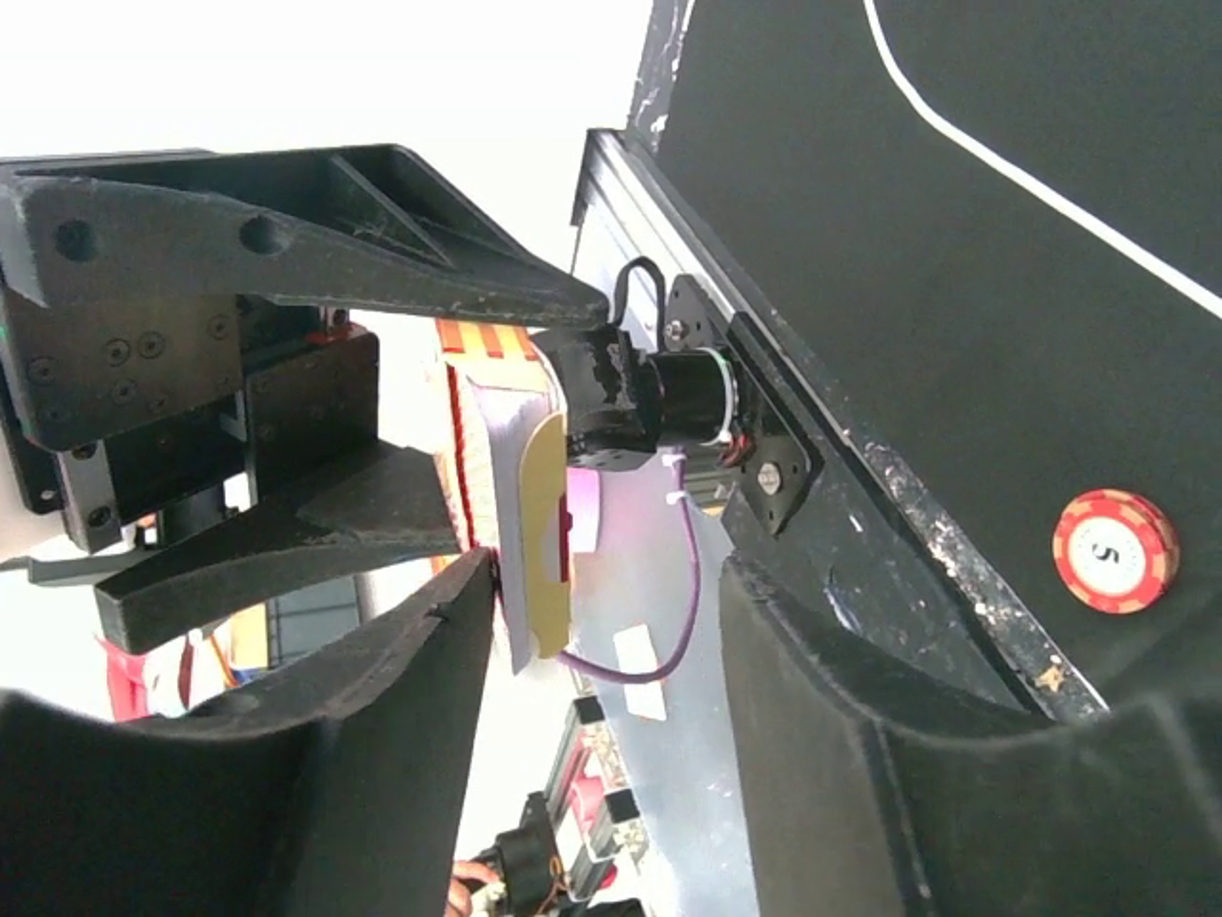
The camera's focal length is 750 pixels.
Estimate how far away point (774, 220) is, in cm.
43.7
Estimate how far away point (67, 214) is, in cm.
13.3
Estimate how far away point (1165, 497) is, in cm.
24.8
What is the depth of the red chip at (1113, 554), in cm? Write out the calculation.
Actual span: about 4.3 cm
Endpoints: (1088, 605), (1142, 497)
Span in pixels = sqrt((1142 - 1088)^2 + (605 - 497)^2) = 121 px
Depth = focal length * actual span / span in pixels = 750 * 4.3 / 121 = 26.7 cm
